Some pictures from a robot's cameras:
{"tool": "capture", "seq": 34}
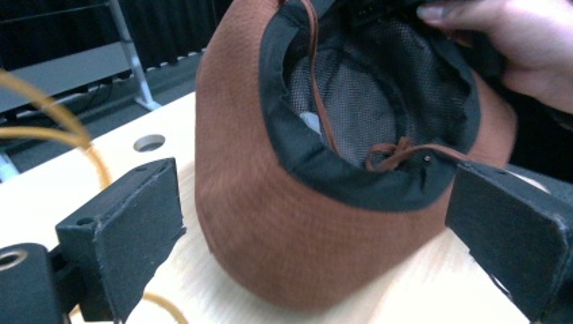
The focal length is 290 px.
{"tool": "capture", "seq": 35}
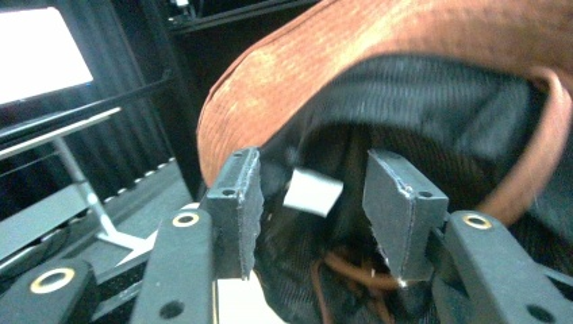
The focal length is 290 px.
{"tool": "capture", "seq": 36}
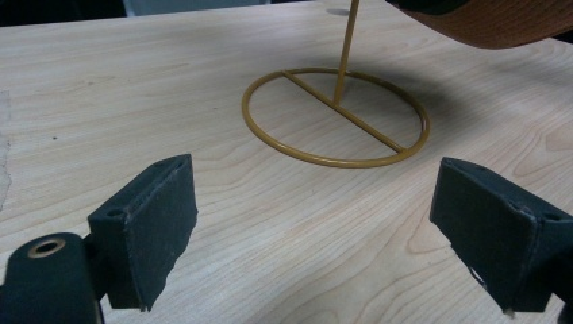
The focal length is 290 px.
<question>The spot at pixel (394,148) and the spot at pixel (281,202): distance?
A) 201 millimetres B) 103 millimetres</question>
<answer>B</answer>
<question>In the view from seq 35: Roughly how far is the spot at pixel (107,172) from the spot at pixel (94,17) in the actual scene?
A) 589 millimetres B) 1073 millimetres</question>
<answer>B</answer>
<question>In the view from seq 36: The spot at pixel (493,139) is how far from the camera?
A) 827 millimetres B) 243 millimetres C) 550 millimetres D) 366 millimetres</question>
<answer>B</answer>
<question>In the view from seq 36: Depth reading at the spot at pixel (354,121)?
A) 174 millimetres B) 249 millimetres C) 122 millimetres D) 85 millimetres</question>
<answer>B</answer>
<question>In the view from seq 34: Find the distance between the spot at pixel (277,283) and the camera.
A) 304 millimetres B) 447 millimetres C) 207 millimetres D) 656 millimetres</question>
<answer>C</answer>
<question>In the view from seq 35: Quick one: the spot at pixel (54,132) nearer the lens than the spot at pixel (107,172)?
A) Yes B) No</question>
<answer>A</answer>
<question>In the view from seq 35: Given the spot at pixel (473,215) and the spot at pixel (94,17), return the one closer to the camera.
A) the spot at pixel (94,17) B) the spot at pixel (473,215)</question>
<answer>B</answer>
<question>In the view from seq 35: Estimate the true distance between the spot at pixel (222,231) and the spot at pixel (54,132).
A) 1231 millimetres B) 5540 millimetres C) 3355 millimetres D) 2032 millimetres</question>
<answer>A</answer>
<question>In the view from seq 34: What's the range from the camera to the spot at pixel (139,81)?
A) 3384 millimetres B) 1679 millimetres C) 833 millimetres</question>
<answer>B</answer>
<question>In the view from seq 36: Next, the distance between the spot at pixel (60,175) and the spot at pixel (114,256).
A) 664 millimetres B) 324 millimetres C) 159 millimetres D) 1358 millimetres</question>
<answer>C</answer>
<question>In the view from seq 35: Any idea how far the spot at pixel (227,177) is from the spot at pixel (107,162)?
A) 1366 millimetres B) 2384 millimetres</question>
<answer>B</answer>
